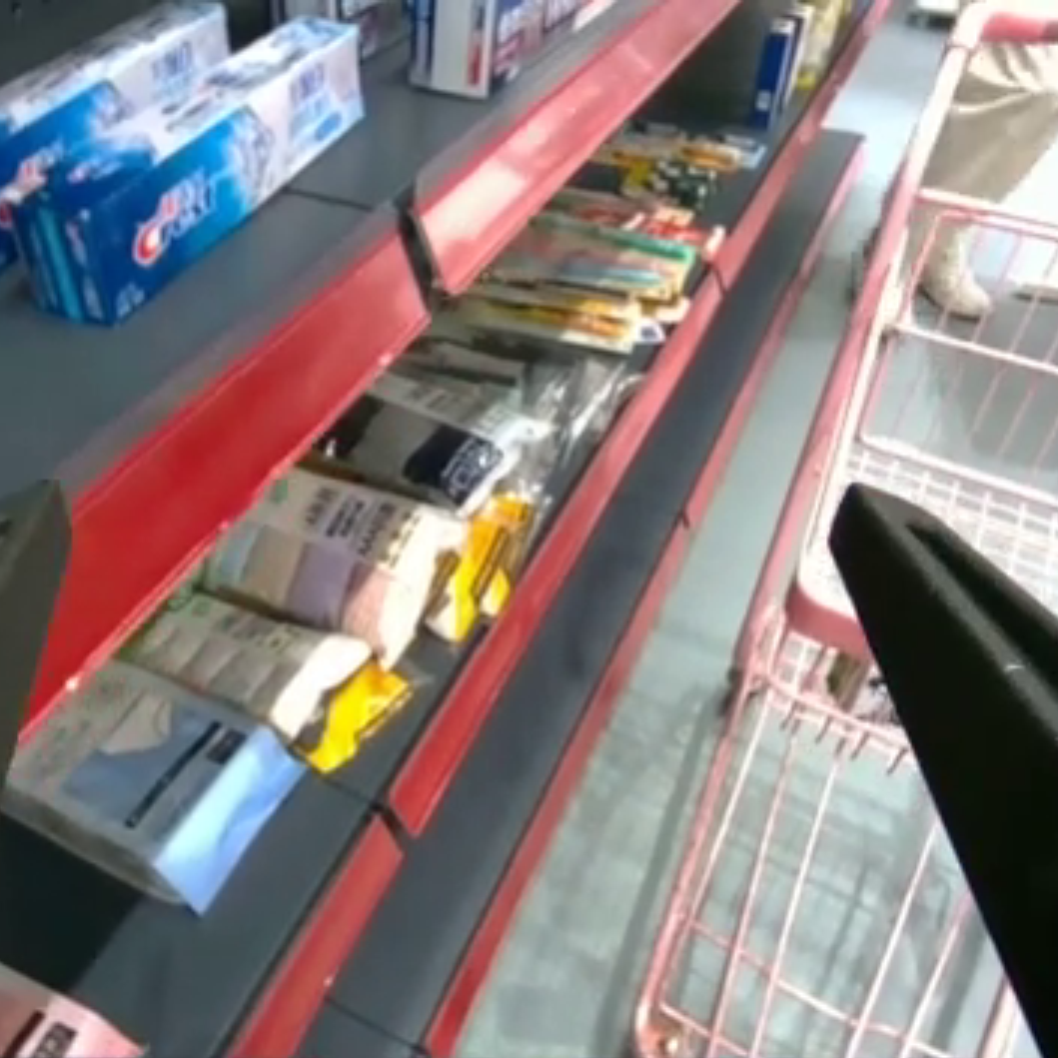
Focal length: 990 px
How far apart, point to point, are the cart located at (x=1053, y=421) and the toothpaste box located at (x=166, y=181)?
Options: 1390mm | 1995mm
1995mm
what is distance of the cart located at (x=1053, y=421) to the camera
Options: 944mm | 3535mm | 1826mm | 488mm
1826mm
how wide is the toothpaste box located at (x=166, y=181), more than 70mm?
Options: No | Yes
No
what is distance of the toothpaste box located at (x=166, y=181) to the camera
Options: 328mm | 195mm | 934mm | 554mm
328mm
